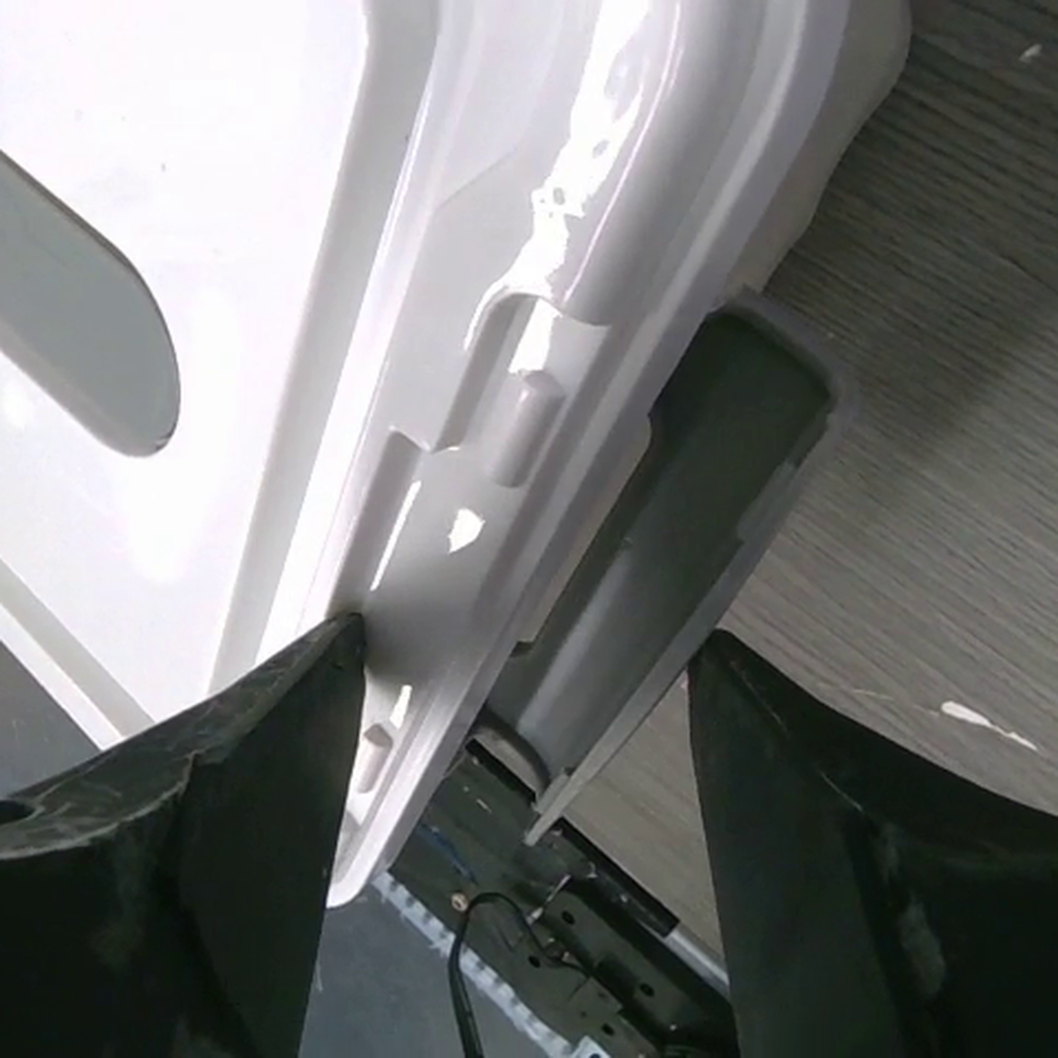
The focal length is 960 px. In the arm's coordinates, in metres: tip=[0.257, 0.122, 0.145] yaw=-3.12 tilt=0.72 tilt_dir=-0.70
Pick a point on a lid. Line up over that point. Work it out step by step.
Lid: pixel (214, 292)
Spot straight below the gripper: (521, 639)
Offset right in the image ≈ -0.036 m
Offset up in the image ≈ 0.054 m
Image right, in the arm's axes = (cos(yaw), sin(yaw)) = (cos(-3.12), sin(-3.12)) = (-1.000, -0.022)
Image up, in the arm's axes = (-sin(yaw), cos(yaw)) = (0.022, -1.000)
Move = offset right × image right + offset up × image up = -0.036 × (-1.000, -0.022) + 0.054 × (0.022, -1.000) = (0.037, -0.053) m
Goal = tip + move = (0.257, 0.122) + (0.037, -0.053) = (0.294, 0.069) m
Distance to move = √(0.037² + (-0.053)²) = 0.065 m
Lined up to begin with (within 0.02 m)? 0.065 ≥ 0.02, so no
